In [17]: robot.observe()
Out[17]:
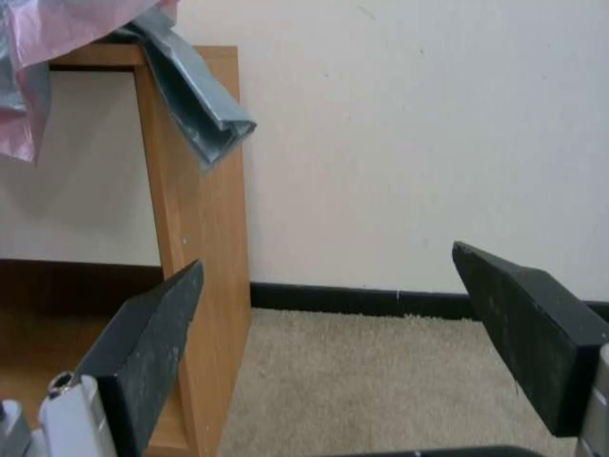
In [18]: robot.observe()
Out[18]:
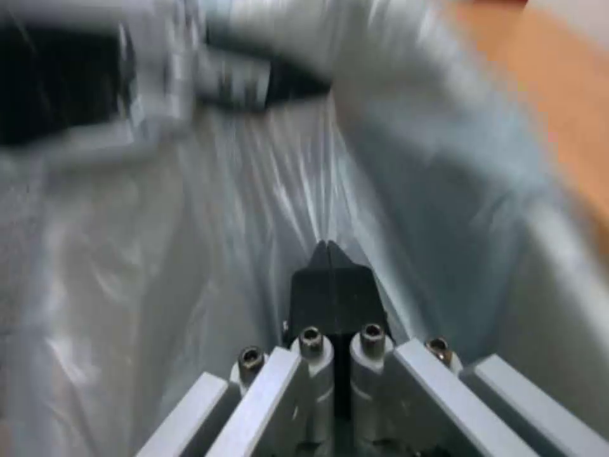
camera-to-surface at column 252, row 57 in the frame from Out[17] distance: 60.3 cm
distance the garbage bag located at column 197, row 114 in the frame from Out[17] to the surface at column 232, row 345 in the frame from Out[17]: 36.9 cm
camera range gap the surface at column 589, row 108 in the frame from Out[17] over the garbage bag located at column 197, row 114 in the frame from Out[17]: 31.7 cm
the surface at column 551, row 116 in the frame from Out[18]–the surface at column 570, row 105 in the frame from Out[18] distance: 4.0 cm
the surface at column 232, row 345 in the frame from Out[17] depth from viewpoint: 57.2 cm
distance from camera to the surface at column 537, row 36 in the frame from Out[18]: 34.3 cm
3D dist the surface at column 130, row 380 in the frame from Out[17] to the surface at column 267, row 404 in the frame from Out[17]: 54.8 cm
